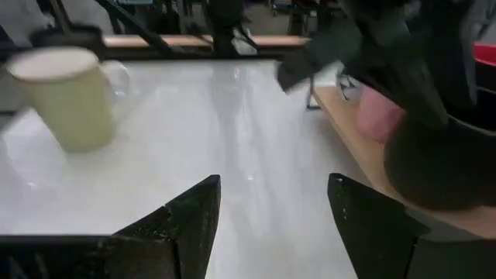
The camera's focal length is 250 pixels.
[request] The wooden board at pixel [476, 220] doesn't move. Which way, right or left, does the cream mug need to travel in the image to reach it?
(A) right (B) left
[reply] A
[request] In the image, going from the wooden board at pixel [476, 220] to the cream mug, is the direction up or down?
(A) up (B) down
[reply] A
